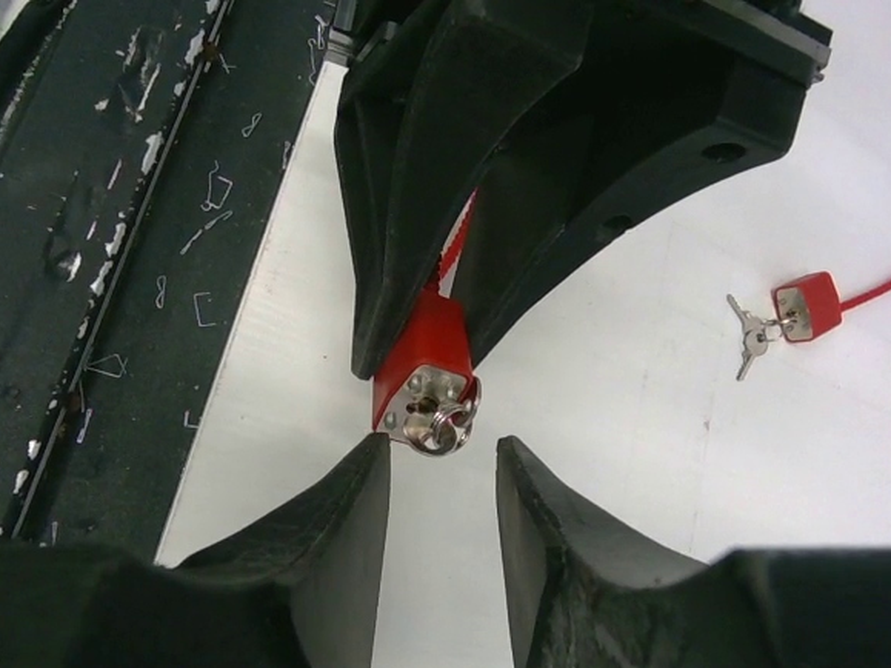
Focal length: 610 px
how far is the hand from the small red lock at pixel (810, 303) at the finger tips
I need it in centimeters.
28.0 centimeters.
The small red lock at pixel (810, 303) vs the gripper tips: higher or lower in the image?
Higher.
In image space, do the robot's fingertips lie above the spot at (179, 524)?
Yes.
